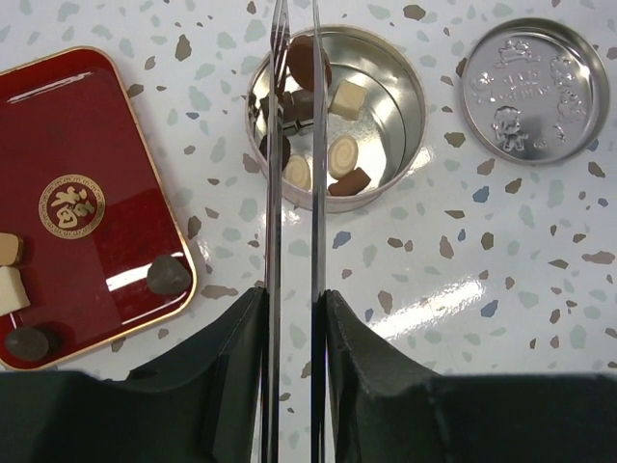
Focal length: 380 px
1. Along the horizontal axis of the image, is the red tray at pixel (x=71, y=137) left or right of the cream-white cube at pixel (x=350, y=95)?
Left.
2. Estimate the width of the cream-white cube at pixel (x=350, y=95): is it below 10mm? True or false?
False.
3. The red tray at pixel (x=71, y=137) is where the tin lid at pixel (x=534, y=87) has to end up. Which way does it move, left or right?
Left.
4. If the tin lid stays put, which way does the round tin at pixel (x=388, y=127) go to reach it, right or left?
Right.
